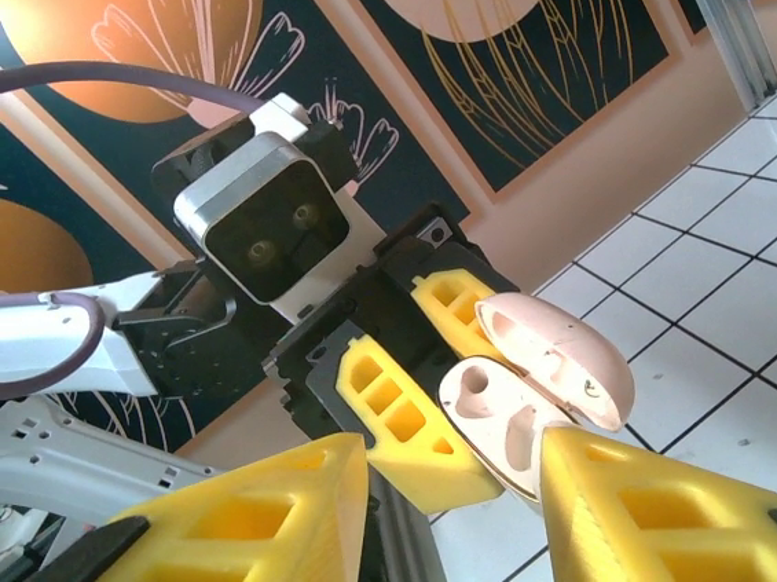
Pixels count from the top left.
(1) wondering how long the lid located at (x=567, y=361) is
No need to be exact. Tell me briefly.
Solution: Around 47 millimeters long.
